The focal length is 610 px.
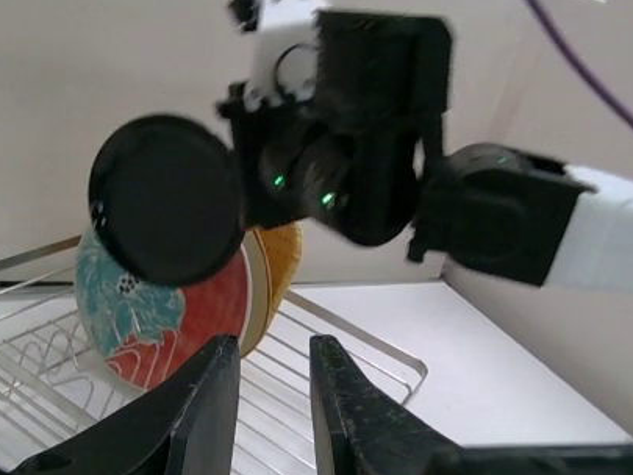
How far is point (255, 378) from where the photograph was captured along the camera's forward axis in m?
0.712

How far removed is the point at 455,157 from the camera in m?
0.335

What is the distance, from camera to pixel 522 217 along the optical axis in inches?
11.93

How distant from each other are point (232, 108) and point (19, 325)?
1.449ft

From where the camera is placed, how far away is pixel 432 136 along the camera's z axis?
1.026 feet

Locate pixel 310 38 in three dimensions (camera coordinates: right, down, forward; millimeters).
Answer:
(-4, -115, 363)

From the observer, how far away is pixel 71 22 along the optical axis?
64.9 cm

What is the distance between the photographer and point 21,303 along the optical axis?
70.7cm

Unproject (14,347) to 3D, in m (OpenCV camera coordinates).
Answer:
(-0.324, 0.118, 0.637)

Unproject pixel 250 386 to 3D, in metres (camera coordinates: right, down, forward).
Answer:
(-0.076, 0.172, 0.695)

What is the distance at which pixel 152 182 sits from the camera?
1.371 ft

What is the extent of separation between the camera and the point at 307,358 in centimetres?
77.9

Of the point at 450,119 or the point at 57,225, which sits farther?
the point at 450,119

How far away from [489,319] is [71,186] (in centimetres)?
72.1

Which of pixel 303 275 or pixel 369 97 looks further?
pixel 303 275

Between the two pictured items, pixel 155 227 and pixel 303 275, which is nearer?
pixel 155 227

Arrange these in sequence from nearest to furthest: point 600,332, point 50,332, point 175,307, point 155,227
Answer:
point 155,227 → point 175,307 → point 50,332 → point 600,332

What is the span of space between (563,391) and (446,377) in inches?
7.86

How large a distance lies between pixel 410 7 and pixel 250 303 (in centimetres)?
52.2

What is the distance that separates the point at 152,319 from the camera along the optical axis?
24.05 inches

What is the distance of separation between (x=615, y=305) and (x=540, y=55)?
41.2 cm

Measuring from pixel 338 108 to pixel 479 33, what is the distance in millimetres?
734

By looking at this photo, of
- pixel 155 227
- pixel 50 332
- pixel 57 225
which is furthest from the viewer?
pixel 57 225
